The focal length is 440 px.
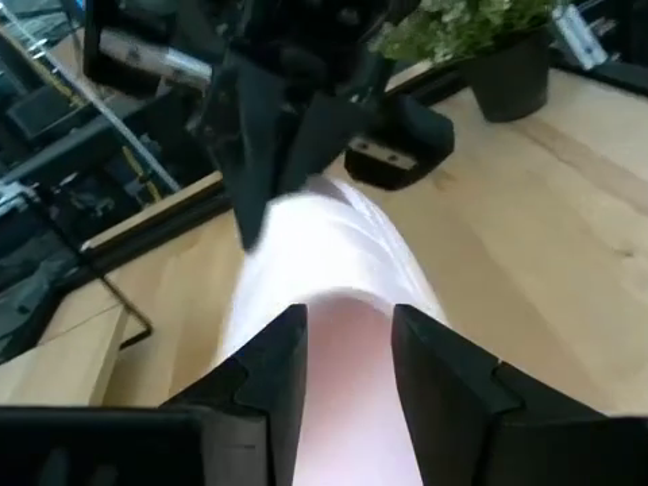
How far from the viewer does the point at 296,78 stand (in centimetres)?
21.1

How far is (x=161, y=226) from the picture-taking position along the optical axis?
2.099 ft

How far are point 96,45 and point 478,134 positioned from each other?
38.1cm

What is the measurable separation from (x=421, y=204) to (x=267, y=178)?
0.25 metres

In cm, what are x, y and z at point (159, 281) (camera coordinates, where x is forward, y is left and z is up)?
(53.9, 20.5, -4.8)

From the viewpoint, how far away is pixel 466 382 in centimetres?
6.6

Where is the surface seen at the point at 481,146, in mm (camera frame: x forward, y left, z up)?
(443, -157, 97)

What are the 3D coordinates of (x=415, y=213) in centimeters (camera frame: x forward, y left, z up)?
(40.5, -8.3, 2.7)

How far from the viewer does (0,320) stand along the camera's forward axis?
321.5cm

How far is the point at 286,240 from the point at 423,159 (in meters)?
0.12

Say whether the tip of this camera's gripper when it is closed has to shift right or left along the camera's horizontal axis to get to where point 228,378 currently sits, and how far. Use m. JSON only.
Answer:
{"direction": "left", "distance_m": 0.022}

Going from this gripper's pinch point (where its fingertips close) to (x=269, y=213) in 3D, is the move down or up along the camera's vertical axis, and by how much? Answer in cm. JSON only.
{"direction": "up", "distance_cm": 3.2}

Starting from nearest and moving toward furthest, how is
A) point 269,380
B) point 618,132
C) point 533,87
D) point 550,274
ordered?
point 269,380
point 550,274
point 618,132
point 533,87

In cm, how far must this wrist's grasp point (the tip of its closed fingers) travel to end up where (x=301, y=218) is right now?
6.9

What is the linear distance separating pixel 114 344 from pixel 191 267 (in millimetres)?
157

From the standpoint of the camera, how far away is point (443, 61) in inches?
15.61

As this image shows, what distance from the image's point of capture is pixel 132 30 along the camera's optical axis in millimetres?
194

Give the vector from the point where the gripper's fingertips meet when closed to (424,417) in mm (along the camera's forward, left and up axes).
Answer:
(-27, -12, -13)

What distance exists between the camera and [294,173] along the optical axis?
0.642 feet

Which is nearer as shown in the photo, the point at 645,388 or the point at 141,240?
the point at 645,388

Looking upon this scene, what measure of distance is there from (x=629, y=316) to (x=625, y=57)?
488 mm

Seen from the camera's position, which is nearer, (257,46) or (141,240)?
(257,46)

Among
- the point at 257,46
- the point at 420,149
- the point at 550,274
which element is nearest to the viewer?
the point at 257,46

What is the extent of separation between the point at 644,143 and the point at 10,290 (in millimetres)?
4037

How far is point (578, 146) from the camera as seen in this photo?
37.5 centimetres

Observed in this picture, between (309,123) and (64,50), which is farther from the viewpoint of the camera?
(64,50)

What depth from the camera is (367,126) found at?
0.727ft
